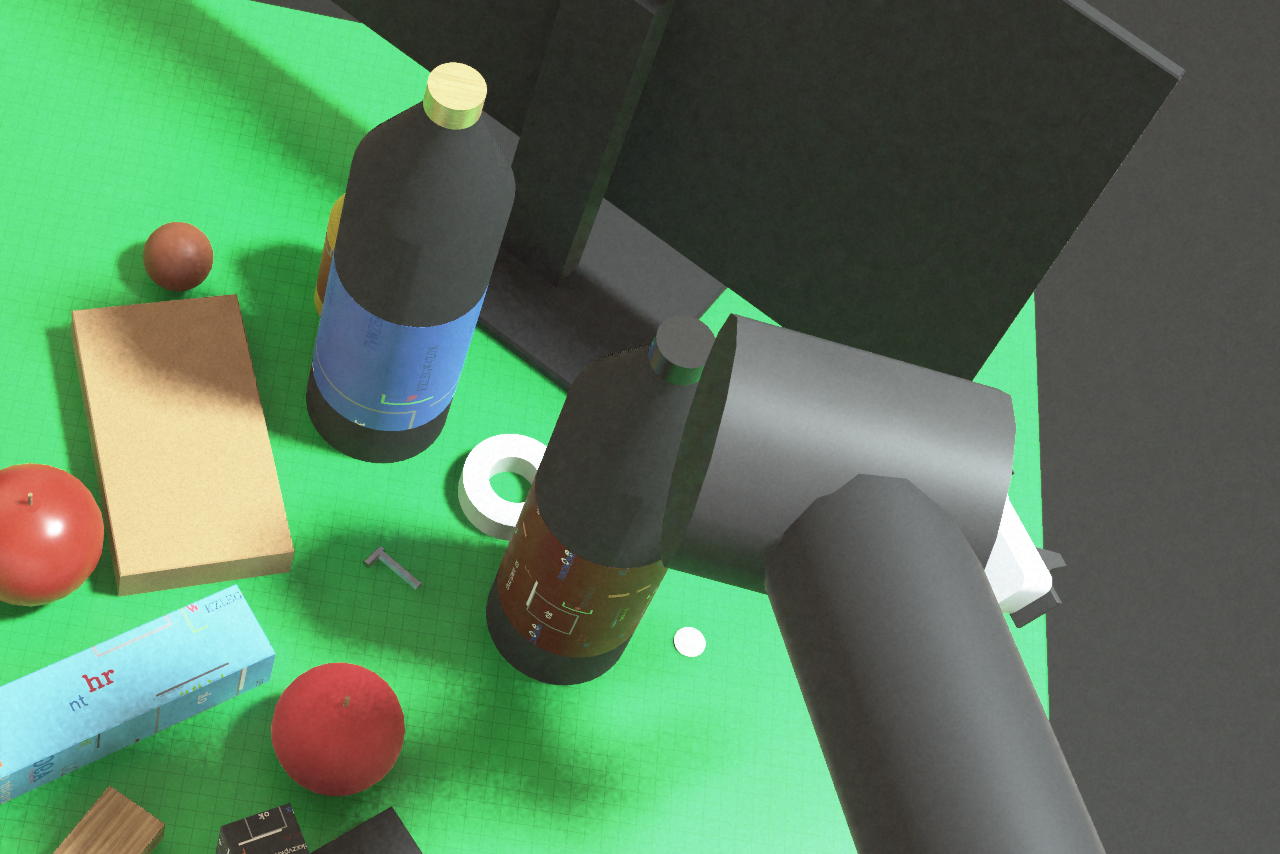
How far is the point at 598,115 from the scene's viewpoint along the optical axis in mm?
1286

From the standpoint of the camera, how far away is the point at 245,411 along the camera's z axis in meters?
1.309

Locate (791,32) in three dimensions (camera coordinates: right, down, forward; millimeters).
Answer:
(81, -212, 1188)

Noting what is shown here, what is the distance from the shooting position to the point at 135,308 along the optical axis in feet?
4.352

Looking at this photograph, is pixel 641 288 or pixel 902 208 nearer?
pixel 902 208

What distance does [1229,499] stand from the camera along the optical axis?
2.499 meters

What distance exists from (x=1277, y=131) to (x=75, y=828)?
81.41 inches

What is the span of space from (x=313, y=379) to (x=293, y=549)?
0.111m

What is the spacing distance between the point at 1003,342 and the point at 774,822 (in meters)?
0.398

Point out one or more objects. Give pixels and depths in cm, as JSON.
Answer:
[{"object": "bottle", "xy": [598, 512], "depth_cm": 112.5}]

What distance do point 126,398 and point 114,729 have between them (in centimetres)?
21.1

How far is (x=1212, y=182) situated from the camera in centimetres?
273.9

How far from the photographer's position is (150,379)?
130.5cm

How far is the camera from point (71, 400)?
131.7cm

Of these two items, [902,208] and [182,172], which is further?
[182,172]

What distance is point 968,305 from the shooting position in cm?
125.0

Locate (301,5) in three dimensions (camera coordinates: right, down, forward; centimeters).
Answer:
(-39.1, -48.6, 254.8)

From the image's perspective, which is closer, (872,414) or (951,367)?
(872,414)
